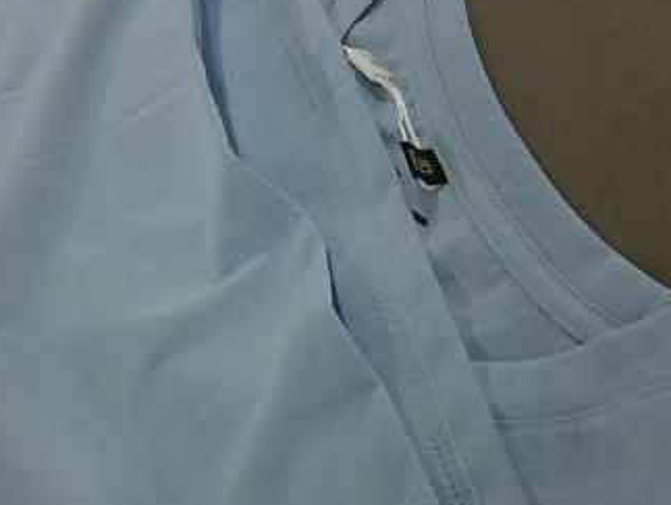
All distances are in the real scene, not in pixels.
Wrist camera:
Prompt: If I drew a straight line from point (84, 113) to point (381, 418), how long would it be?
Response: About 8.1 inches.

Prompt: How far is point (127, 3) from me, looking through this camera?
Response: About 16.5 inches.

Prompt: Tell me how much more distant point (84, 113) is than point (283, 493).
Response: About 4.7 inches.

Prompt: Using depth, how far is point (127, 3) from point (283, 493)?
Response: About 9.3 inches.

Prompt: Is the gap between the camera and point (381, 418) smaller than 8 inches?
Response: No.

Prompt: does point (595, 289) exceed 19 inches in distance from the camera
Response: No.

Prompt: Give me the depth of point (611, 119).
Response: About 11.1 inches.

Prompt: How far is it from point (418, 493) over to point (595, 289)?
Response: About 2.9 inches.

